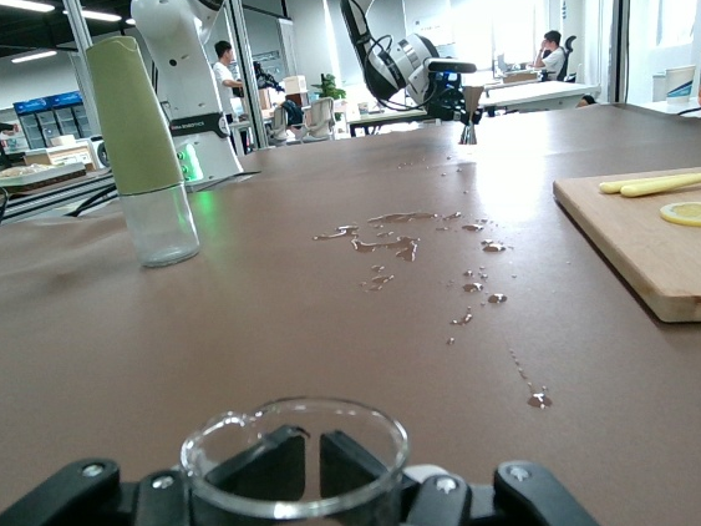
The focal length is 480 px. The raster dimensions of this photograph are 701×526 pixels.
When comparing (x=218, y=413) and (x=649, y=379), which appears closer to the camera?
(x=649, y=379)

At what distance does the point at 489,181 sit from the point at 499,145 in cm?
35.1

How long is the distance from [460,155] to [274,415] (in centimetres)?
88.5

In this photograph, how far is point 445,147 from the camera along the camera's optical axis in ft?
3.563

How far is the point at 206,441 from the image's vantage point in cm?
12.4

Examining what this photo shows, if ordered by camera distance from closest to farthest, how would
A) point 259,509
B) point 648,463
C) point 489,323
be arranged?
point 259,509
point 648,463
point 489,323

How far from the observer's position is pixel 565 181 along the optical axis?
553mm

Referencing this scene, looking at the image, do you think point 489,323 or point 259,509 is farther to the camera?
point 489,323

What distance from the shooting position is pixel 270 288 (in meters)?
0.422

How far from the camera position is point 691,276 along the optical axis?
0.286 metres

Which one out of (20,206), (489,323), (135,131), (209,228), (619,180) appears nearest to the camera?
(489,323)

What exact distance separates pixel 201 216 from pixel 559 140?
0.693m

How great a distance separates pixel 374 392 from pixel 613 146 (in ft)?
2.447

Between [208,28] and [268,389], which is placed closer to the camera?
[268,389]

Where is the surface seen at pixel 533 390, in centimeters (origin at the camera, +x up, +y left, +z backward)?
(-6.3, -9.0, -23.7)

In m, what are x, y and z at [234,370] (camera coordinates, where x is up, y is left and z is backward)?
(-0.067, 0.072, -0.300)

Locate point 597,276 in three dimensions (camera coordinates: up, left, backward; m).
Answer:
(-0.010, -0.179, -0.348)

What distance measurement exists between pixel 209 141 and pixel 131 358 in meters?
0.796

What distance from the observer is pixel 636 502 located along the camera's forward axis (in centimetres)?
17.0

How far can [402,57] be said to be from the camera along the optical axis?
1.109 m

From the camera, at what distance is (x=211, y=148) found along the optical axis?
41.26 inches

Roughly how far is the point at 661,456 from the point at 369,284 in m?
0.244

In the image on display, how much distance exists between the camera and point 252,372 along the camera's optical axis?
29.5cm
